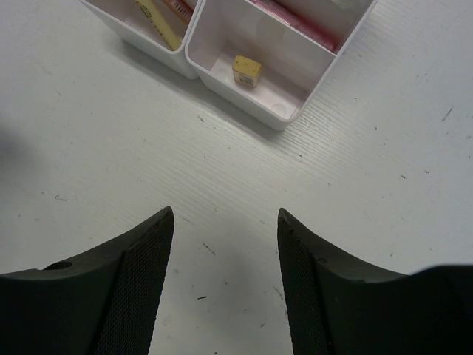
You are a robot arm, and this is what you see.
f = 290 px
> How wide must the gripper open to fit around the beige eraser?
23mm
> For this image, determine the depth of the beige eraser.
235mm
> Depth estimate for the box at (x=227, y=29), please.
233mm
